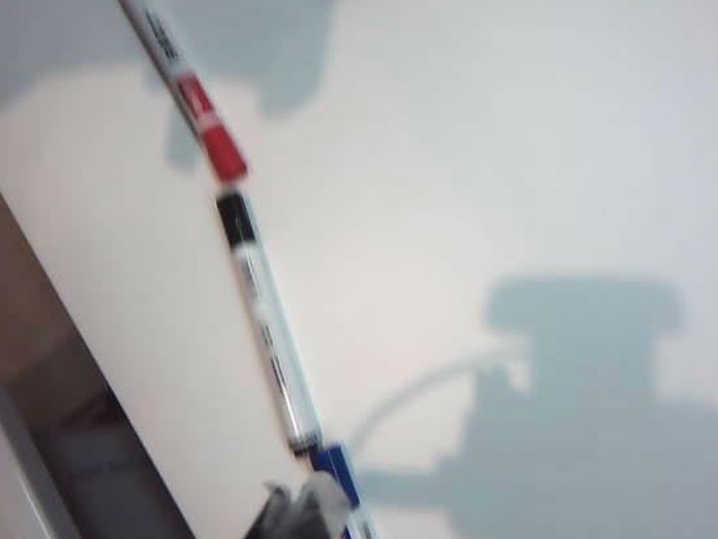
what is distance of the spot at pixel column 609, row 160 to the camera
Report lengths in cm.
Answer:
30.7 centimeters
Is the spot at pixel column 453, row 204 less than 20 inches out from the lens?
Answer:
Yep
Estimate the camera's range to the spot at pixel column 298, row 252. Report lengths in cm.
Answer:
33.2 centimeters
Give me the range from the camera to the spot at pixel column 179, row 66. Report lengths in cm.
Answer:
34.4 centimeters
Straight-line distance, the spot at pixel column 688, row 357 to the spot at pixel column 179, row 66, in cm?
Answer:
31.1 centimeters
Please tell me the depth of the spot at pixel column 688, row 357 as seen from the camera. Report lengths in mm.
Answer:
293 millimeters
